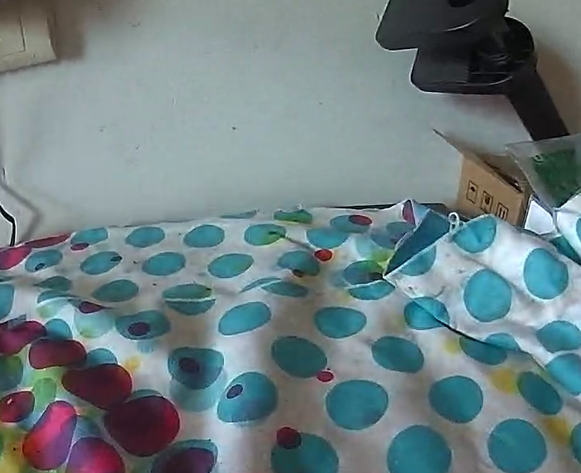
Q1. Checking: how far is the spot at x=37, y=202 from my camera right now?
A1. Around 11.9 in.

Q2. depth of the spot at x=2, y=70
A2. Around 10.0 in.

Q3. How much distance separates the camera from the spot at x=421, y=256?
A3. Around 9.3 in.

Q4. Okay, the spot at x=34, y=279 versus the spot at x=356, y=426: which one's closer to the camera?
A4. The spot at x=356, y=426.

